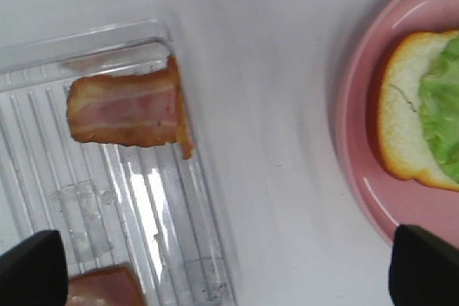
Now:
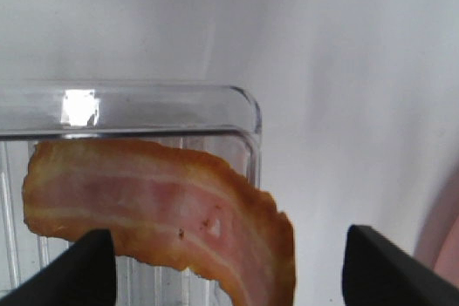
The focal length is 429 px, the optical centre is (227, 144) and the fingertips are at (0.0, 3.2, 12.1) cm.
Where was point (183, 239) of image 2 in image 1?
[160, 125]
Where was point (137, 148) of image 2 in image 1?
[124, 81]
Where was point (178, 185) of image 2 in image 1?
[151, 95]
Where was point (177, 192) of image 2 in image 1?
[151, 99]
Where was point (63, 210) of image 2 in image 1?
[91, 125]
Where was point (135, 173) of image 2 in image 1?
[126, 95]
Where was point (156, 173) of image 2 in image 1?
[138, 92]
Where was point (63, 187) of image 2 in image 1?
[88, 112]
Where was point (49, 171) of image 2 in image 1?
[78, 104]
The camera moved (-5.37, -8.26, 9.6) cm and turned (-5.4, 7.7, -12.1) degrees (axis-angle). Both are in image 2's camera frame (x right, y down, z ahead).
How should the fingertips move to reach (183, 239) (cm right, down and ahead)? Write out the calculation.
Match in image 1: (160, 125)
Lens distortion: small
Without the rotation = (160, 125) rotated by (5.4, -7.7, 12.1) degrees = (109, 63)
Parallax in y = 63 - 239 = -176 px
Pixels from centre = 63 - 144 = -81 px
Depth = (focal length × move down - pixels from centre × move ahead) / parallax = (429 × (-8.26) - (-81) × 9.6) / (-176) = (-3543.54 - (-777.6)) / (-176) = -2765.94 / (-176) = 15.7 cm
Right of the camera = (x - centre x) × depth / focal length = (183 - 227) × 15.7 / 429 = -1.6 cm
Down from the camera = (y - centre y) × depth / focal length = (239 - 144) × 15.7 / 429 = 3.5 cm
From the fingertips = (right, down, depth) - fingertips = (-1.6, 3.5, 15.7) - (0.0, 3.2, 12.1) = (-1.6, 0.3, 3.6) cm
If I closed now, would that point be between the fingertips? no
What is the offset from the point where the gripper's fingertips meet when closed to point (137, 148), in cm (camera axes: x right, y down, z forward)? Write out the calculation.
Match in image 1: (124, 81)
Lens distortion: small
Without the rotation = (124, 81) rotated by (5.4, -7.7, 12.1) degrees = (79, 8)
Parallax in y = 8 - 148 = -140 px
Pixels from centre = 8 - 144 = -136 px
Depth = (focal length × move down - pixels from centre × move ahead) / parallax = (429 × (-8.26) - (-136) × 9.6) / (-140) = (-3543.54 - (-1305.6)) / (-140) = -2237.94 / (-140) = 16.0 cm
Right of the camera = (x - centre x) × depth / focal length = (137 - 227) × 16.0 / 429 = -3.4 cm
Down from the camera = (y - centre y) × depth / focal length = (148 - 144) × 16.0 / 429 = 0.1 cm
From the fingertips = (right, down, depth) - fingertips = (-3.4, 0.1, 16.0) - (0.0, 3.2, 12.1) = (-3.4, -3.1, 3.9) cm
If I closed now, would that point be between the fingertips? no
